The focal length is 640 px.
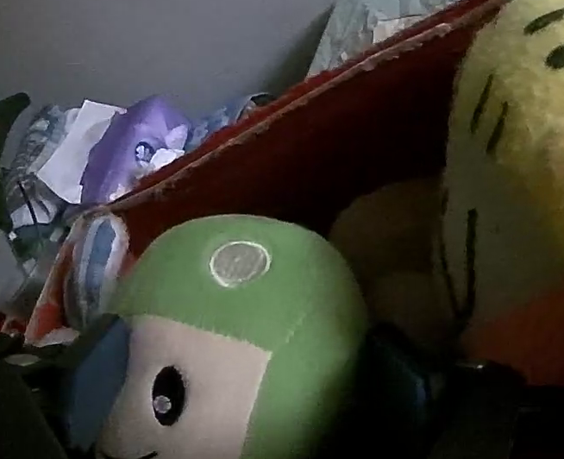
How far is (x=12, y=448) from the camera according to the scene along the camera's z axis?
68 millimetres

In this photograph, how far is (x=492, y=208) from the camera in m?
0.124

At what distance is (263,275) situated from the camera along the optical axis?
133mm

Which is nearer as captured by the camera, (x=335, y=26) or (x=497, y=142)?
(x=497, y=142)

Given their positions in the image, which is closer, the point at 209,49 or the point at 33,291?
the point at 33,291

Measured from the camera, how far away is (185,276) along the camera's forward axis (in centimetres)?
13.7

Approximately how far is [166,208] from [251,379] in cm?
17.9

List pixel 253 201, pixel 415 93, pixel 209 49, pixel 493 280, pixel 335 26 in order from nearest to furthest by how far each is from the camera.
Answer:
pixel 493 280, pixel 415 93, pixel 253 201, pixel 335 26, pixel 209 49

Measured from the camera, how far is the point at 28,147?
0.718 meters

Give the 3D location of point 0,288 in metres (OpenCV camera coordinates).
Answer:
(-0.295, 0.066, 0.632)

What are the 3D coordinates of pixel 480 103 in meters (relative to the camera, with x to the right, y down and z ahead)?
(0.041, -0.025, 0.126)

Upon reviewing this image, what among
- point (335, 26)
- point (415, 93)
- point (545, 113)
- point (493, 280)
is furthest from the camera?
point (335, 26)

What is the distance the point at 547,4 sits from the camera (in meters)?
0.121

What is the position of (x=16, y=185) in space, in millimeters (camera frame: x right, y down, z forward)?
(-296, -45, 678)

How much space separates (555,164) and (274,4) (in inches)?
23.92

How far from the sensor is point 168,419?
125mm

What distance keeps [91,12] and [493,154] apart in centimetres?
71.3

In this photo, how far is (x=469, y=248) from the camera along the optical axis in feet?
0.444

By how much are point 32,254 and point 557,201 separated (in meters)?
0.630

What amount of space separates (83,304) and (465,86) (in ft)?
0.579

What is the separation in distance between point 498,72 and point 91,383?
97mm

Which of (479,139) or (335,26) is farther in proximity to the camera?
(335,26)

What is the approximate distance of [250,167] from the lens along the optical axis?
0.255 metres
